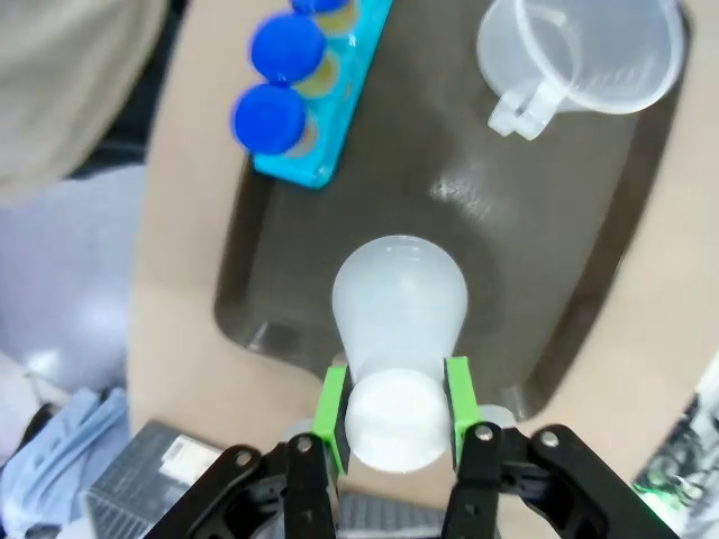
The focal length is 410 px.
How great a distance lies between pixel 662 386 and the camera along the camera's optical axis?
33.8cm

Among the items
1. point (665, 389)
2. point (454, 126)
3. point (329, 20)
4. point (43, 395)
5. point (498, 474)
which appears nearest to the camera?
point (498, 474)

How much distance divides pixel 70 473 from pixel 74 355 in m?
0.67

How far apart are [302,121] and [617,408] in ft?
1.29

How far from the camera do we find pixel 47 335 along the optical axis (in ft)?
4.86

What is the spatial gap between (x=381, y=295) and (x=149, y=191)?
0.23 m

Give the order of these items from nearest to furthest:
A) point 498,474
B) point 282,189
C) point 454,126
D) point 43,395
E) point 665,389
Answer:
point 498,474 → point 454,126 → point 282,189 → point 665,389 → point 43,395

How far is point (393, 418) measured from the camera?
4.77 inches

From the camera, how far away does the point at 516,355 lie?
32.7 centimetres

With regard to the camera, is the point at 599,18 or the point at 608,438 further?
the point at 608,438

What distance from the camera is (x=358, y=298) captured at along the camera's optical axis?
0.20m

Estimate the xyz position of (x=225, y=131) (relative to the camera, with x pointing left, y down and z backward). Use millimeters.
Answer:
(104, -109, -283)

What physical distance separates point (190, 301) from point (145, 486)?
180 millimetres

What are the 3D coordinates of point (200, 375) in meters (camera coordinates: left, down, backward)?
(0.155, 0.095, -0.361)

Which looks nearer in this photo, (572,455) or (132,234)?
(572,455)

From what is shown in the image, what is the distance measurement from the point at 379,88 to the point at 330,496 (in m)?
0.26

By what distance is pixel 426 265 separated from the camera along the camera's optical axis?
0.22m

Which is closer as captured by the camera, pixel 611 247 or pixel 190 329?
pixel 611 247

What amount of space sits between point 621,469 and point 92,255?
167.0 centimetres

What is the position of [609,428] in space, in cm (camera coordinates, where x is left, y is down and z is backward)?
(-26.1, 16.2, -35.8)

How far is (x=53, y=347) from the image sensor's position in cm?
150.2

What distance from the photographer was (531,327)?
1.042 feet

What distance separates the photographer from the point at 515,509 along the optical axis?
1.328 feet
